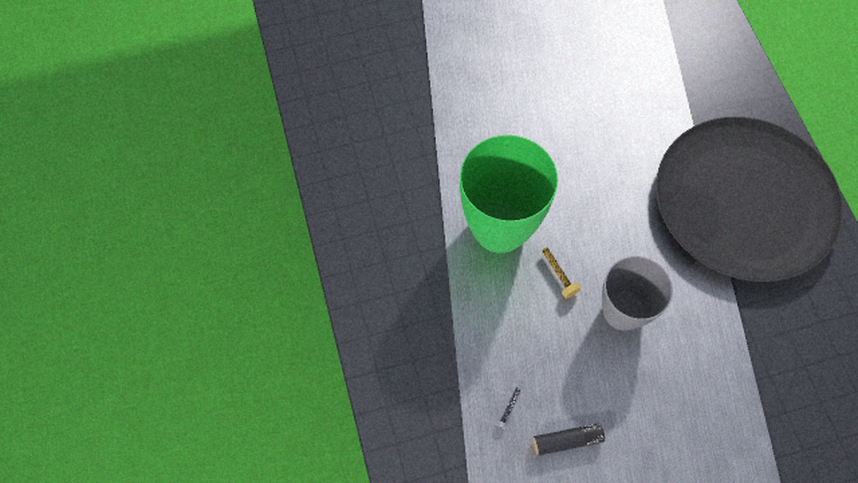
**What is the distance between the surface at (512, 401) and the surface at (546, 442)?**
~51 millimeters.

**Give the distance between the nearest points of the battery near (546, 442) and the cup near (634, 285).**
~95 millimeters.

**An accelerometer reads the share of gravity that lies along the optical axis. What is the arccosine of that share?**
~24°.

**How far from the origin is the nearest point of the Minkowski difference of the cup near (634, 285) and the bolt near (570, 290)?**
~24 millimeters.

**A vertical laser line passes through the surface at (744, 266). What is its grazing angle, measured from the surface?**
~73°.

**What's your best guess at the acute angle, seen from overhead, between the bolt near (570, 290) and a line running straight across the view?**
~62°.

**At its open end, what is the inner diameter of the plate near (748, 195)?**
~192 millimeters.

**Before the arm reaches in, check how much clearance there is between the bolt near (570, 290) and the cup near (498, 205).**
~19 millimeters.

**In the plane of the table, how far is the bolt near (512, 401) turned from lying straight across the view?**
~63°.

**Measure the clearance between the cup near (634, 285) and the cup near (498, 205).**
~78 millimeters.

